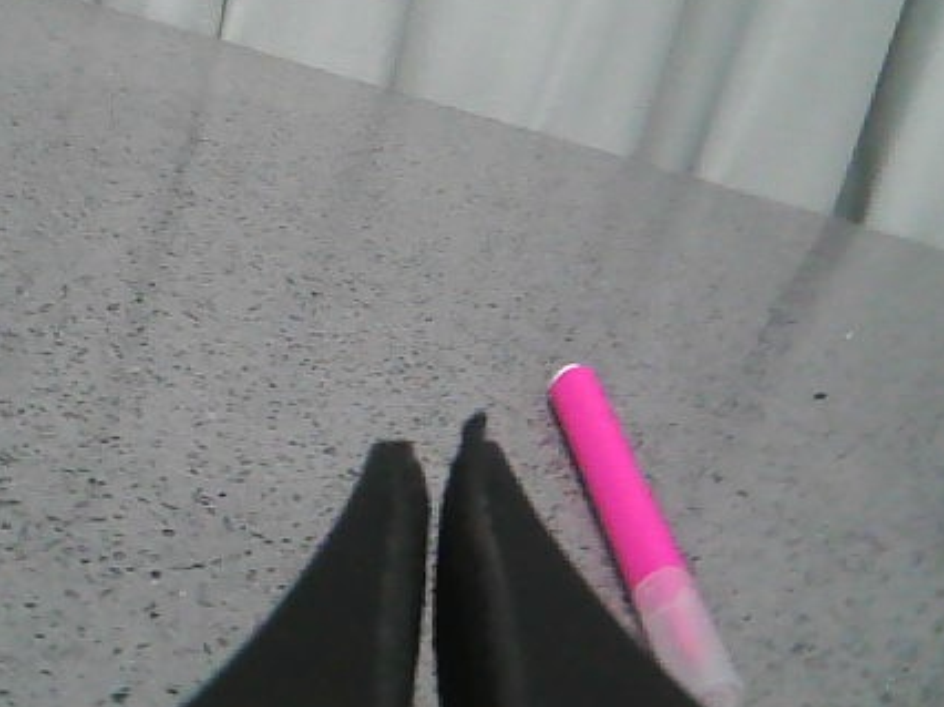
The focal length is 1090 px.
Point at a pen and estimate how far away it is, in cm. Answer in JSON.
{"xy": [676, 623], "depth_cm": 25.3}
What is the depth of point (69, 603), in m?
0.218
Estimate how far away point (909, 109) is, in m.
0.675
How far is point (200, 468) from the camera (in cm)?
26.8
